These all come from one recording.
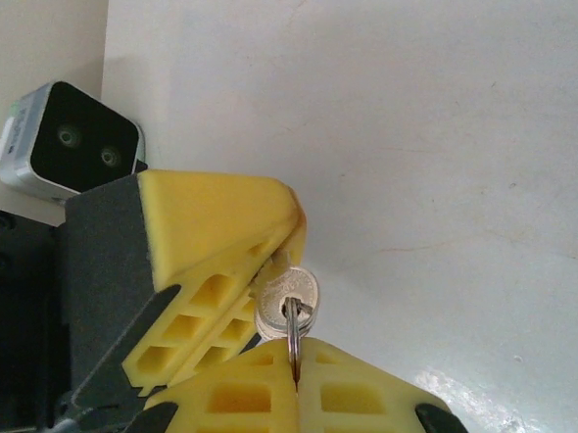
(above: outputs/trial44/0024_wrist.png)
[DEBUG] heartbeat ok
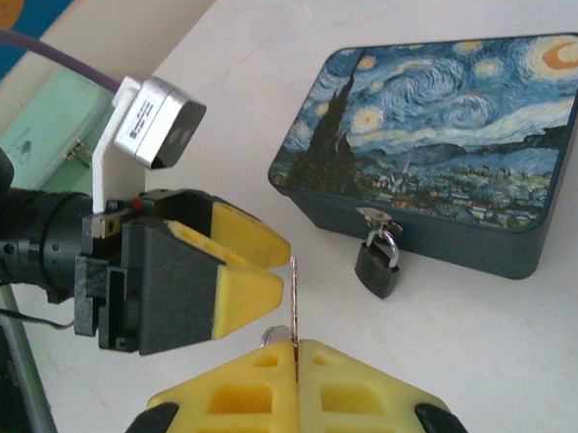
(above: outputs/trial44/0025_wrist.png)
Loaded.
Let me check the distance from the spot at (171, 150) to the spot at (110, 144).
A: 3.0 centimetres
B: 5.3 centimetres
A
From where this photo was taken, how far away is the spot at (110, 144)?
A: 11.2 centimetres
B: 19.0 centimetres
B
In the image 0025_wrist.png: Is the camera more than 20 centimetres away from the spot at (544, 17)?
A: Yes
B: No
A
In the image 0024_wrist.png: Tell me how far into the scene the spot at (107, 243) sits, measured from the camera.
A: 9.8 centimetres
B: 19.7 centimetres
A
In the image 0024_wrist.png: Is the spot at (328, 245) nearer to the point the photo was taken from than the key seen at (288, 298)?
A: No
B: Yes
A
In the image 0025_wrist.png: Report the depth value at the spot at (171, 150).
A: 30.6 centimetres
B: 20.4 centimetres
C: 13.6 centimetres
B
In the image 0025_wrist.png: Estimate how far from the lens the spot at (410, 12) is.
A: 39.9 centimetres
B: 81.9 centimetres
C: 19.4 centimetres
A
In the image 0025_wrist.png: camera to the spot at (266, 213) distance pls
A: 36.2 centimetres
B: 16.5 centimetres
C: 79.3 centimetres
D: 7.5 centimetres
A
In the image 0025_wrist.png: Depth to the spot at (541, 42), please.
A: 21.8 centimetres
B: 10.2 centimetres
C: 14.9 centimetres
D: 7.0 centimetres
A
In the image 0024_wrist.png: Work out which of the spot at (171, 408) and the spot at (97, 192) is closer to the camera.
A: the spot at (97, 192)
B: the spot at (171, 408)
B
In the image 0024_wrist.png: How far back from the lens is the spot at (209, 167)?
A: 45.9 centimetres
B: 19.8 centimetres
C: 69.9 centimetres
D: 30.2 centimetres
D
